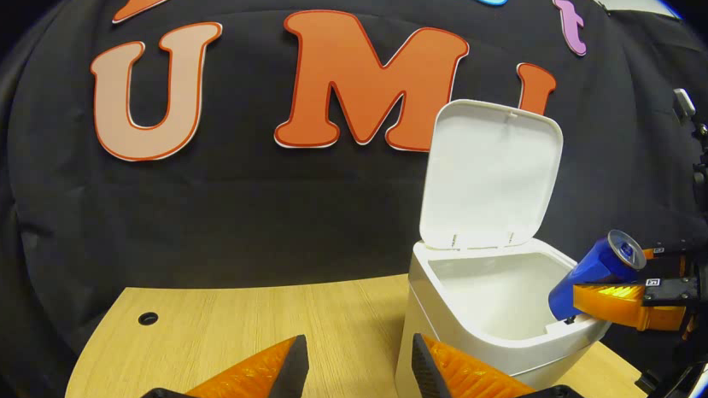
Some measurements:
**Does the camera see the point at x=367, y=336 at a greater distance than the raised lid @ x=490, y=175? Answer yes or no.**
Yes

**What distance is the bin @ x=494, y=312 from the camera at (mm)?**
375mm, roughly.

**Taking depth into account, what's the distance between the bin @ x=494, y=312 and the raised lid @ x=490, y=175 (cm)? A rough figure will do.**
Looks like 27cm.

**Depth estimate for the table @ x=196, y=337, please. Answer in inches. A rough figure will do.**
About 17in from the camera.

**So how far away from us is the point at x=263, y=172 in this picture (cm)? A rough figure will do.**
Looks like 48cm.

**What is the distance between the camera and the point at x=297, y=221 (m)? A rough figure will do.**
Close to 0.54m.

